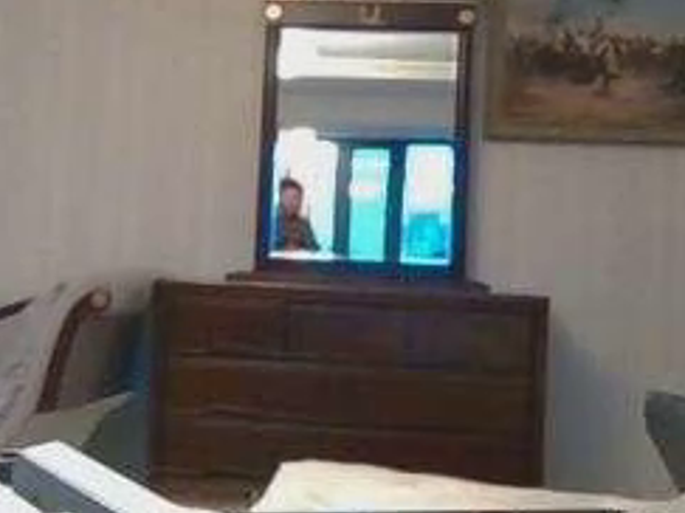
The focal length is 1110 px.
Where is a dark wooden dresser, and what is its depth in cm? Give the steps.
Pixel: (415, 379)
Opposite edges: (153, 391), (542, 391)
Span in the image = 542 - 153 = 389 px
Real span ≈ 110.3 cm
Depth = focal length * real span / span in the image = 1110 * 110.3 / 389 = 314.7 cm
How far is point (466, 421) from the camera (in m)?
3.11
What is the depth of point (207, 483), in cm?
315.8
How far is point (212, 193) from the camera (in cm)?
370.0
